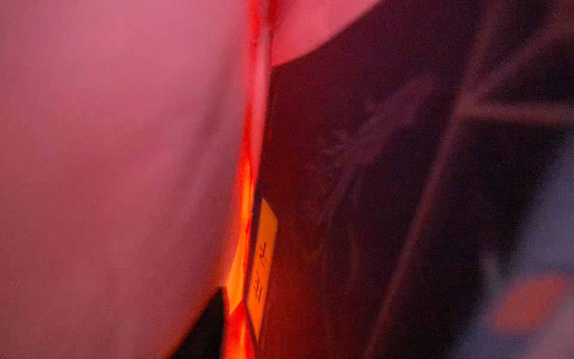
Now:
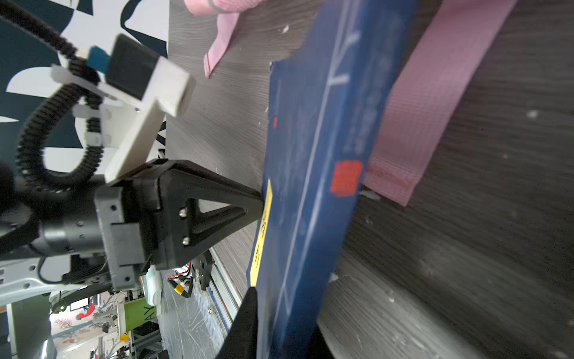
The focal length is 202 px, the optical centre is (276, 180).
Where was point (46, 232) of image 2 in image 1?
out of view
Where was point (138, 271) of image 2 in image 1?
out of view
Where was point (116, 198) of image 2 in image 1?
out of view
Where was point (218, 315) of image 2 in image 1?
out of view
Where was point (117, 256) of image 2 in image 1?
out of view
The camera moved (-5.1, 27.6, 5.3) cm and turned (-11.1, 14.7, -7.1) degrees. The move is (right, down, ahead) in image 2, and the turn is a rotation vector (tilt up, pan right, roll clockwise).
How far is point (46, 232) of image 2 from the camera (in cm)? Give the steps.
Same point in image 1: out of view, so can't triangulate
Depth ≈ 13.4 cm
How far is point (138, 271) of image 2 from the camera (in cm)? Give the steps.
Same point in image 1: out of view, so can't triangulate
Depth ≈ 13.1 cm
